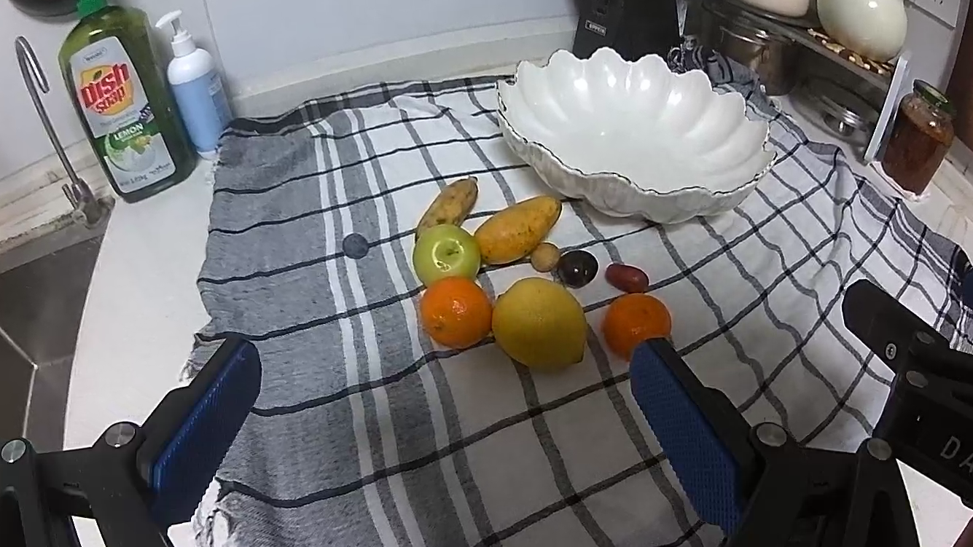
Can I get the width of the lemon? -> 57 millimetres
